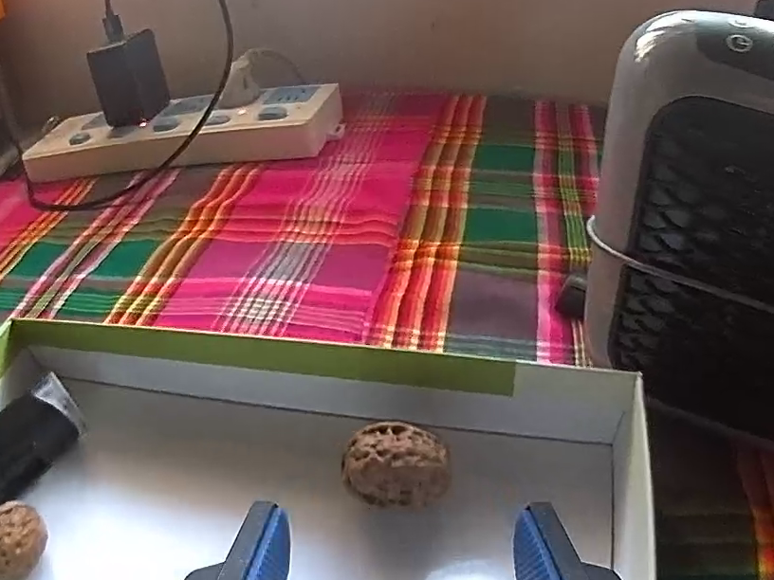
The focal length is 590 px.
To make space for a caption beside the wrinkled walnut at (392, 463), away from the rougher walnut at (8, 540), should the image be padded on the right or left edge?
=> right
Seen by the camera, which item is not farther left, the rougher walnut at (8, 540) or the wrinkled walnut at (392, 463)?
=> the wrinkled walnut
